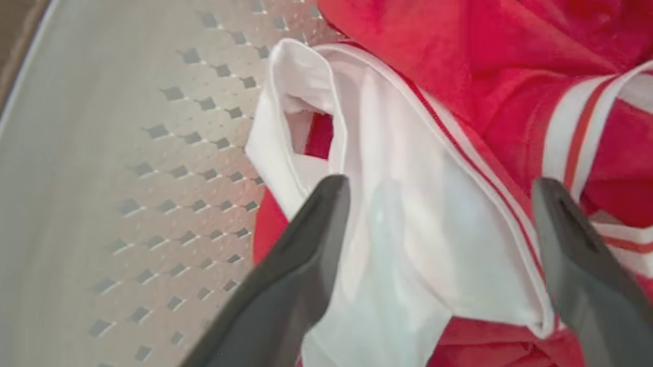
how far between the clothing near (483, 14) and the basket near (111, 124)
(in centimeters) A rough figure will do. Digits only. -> 11
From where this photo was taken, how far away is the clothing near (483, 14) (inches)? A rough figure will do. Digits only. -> 5
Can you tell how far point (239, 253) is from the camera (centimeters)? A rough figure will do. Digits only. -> 20
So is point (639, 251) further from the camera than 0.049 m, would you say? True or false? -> true
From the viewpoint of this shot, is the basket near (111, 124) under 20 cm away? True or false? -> true
